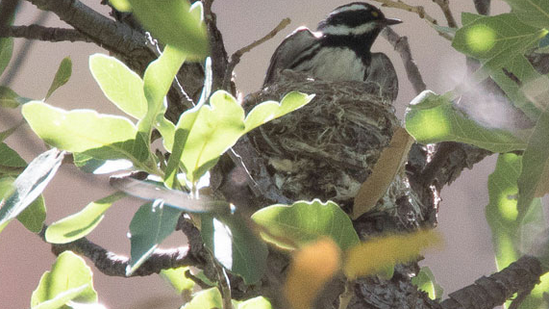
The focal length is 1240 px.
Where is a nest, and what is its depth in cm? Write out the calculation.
Pixel: (326, 139)
Endpoints: (245, 108), (405, 179)
Span in pixels = √((405 − 245)² + (179 − 108)²) = 175 px
Physical span ≈ 7.6 cm
Depth = focal length × physical span ÷ span in pixels = 1240 × 7.6 ÷ 175 = 53.9 cm
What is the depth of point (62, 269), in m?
0.36
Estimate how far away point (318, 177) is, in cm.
50.7
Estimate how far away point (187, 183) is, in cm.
34.1
